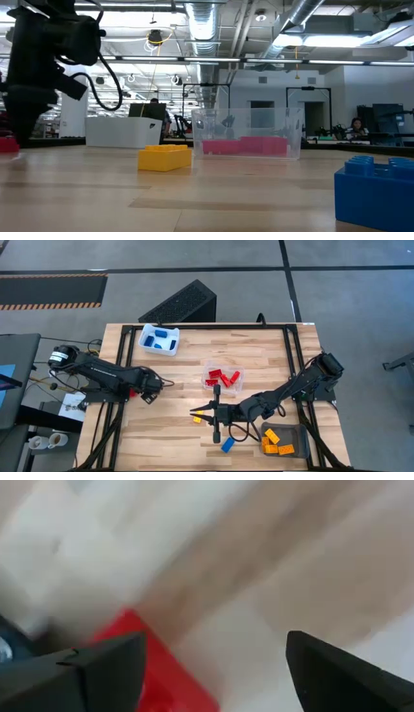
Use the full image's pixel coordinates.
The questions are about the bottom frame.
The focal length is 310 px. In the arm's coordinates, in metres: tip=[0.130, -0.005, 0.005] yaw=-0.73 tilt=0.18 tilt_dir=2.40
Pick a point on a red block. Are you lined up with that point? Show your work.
Red block: at (165, 697)
Where the gripper would land: (223, 623)
Error right in the picture: about -0.022 m
Error up in the picture: about -0.028 m
Picture right, in the arm's axes = (cos(yaw), sin(yaw)) = (cos(-0.73), sin(-0.73)) = (0.745, -0.667)
Picture up, in the arm's axes = (-sin(yaw), cos(yaw)) = (0.667, 0.745)
Move = error right * picture right + error up * picture up = -0.022 * (0.745, -0.667) + (-0.028) * (0.667, 0.745) = (-0.035, -0.006) m
Target = tip + move = (0.130, -0.005) + (-0.035, -0.006) = (0.095, -0.011) m
Distance to move = sqrt((-0.035)^2 + (-0.006)^2) = 0.036 m
Lined up (within 0.02 m)? 0.036 >= 0.02, so no
